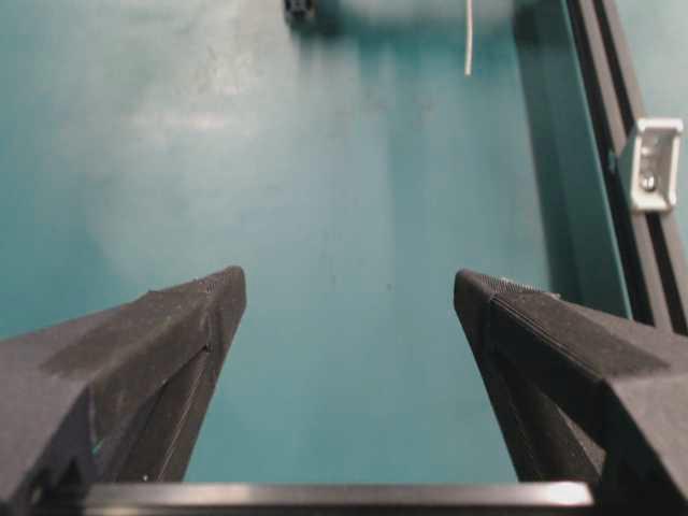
Q1. I'm trying to tell which is farther from the camera, the spot at (468, 114) or the spot at (245, 362).
A1. spot at (468, 114)

Q2. Guess how far the spot at (160, 238) is from the lens. Measure in cm. Digits only.
A2. 33.7

Q3. Distance of the spot at (245, 362) relative to the spot at (676, 43), in cm? Digits only.
A3. 31.8

